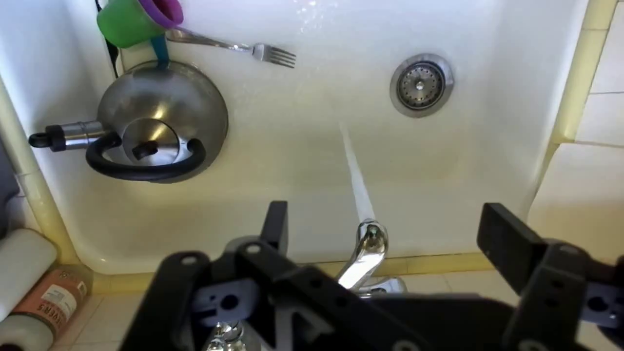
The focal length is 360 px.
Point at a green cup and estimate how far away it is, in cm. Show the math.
Position in the image: (133, 20)
Edges: (97, 23), (181, 23)
Apparent span = 181 - 97 = 84 px
Actual span: about 11.7 cm
Depth = focal length * actual span / apparent span = 360 * 11.7 / 84 = 50.1 cm
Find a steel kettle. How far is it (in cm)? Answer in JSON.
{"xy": [159, 127], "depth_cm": 50.5}
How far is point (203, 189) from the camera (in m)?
0.691
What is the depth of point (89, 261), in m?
0.567
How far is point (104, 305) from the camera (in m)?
0.556
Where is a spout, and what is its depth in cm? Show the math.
Position in the image: (371, 244)
Edges: (354, 251), (381, 262)
Apparent span = sqrt((381 - 354)^2 + (262 - 251)^2) = 29 px
Actual span: about 2.6 cm
Depth = focal length * actual span / apparent span = 360 * 2.6 / 29 = 32.3 cm
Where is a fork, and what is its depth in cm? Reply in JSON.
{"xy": [265, 52], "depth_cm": 58.4}
